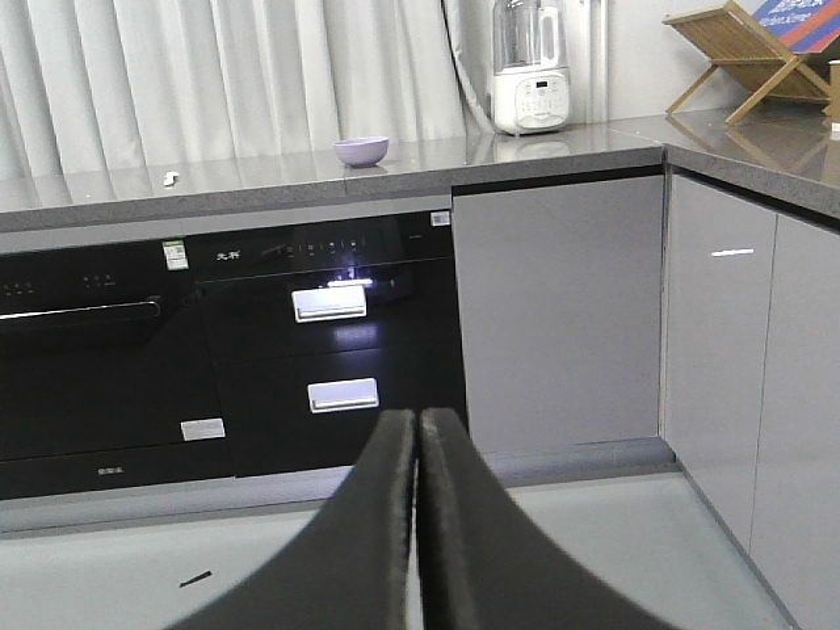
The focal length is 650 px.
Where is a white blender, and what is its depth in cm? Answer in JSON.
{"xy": [530, 74], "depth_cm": 167.7}
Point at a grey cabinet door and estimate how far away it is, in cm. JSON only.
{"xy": [558, 309], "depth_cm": 149.1}
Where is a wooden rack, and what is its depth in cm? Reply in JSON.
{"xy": [748, 51], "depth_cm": 152.4}
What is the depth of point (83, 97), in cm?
193.0
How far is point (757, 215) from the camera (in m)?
1.038
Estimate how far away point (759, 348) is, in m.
1.083
